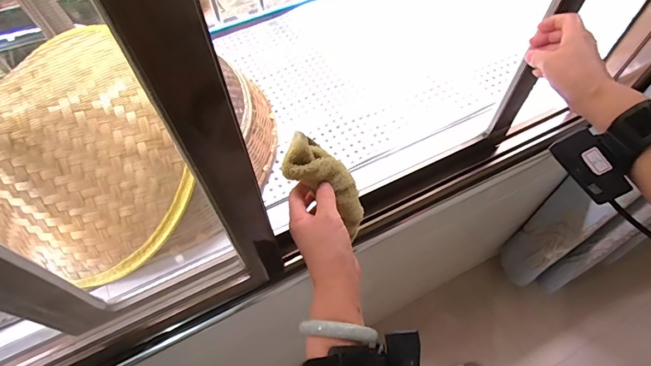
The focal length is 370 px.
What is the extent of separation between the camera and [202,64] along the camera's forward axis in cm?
22.7

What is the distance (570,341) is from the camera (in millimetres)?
1118

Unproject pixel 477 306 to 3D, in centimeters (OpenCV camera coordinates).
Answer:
(49.6, 40.1, 121.3)

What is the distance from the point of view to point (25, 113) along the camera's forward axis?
465 millimetres

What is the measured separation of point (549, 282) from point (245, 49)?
1109 millimetres

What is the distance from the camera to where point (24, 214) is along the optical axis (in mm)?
504

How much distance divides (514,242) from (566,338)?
0.33 metres

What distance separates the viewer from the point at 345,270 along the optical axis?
0.34 meters

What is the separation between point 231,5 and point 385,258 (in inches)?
33.96

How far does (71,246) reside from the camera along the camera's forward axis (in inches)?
20.81

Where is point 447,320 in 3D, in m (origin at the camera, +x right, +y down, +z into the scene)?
(0.394, 0.447, 1.206)

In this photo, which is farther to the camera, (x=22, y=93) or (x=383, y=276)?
(x=383, y=276)

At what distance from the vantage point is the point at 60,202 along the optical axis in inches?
19.47

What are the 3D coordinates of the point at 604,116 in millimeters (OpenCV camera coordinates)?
(264, -63, 352)

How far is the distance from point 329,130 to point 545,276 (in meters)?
0.86

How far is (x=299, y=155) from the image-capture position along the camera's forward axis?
38.4 centimetres

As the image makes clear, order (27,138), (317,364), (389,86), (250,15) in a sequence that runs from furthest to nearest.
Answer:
(250,15)
(389,86)
(27,138)
(317,364)

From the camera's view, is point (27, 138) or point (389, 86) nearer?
point (27, 138)

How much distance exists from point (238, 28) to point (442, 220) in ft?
2.68

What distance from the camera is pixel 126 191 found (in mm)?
517

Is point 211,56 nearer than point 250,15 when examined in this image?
Yes

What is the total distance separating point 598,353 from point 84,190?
136.1cm

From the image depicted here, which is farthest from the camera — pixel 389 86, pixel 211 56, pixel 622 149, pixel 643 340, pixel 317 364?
pixel 643 340
